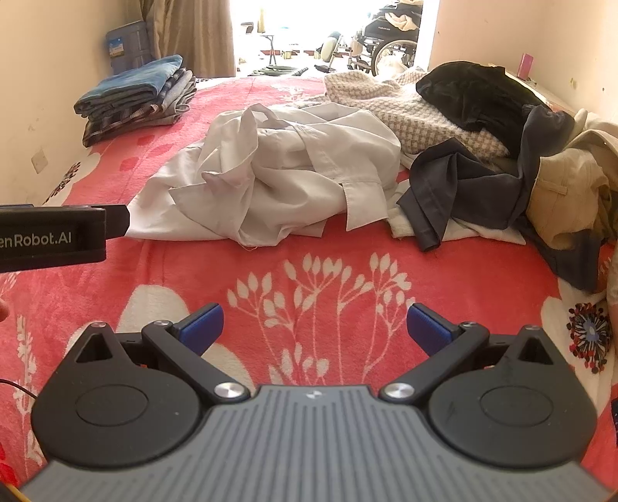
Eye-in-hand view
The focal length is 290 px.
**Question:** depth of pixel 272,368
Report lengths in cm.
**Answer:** 22.7 centimetres

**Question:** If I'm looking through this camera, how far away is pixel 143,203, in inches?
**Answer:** 12.6 inches

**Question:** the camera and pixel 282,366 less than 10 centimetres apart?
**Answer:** no

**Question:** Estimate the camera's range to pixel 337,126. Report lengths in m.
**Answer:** 0.323 metres

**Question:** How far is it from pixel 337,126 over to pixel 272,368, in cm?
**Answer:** 27.2 centimetres

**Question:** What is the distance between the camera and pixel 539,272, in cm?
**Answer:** 30.2 centimetres

